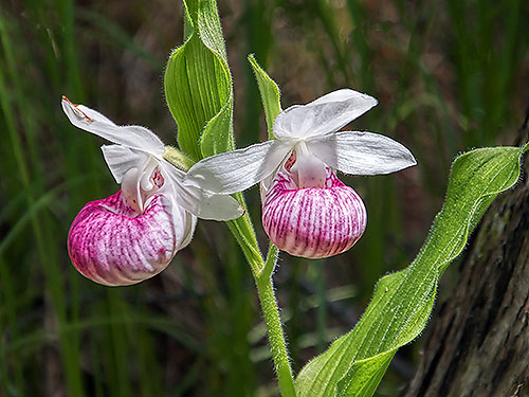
Would you mind estimating how wide the white petal seen at (237, 167) is?
around 1.4 centimetres

How wide should I open the fingers to get around the lateral petal seen at (362, 152)?
around 1.5 centimetres

Could you estimate how far the white petal seen at (237, 167) is from the camera?
around 32.0 centimetres

What is the longest dimension of the orchid flower seen at (308, 174)?
around 7.7 centimetres

What would the white petal seen at (237, 167) measure tip to tip?
around 4.0 centimetres

Tell me how long the orchid pair is, end to end.
around 12.4 centimetres

What's the range from the camera to the orchid flower seen at (308, 174)?
around 33.2 centimetres

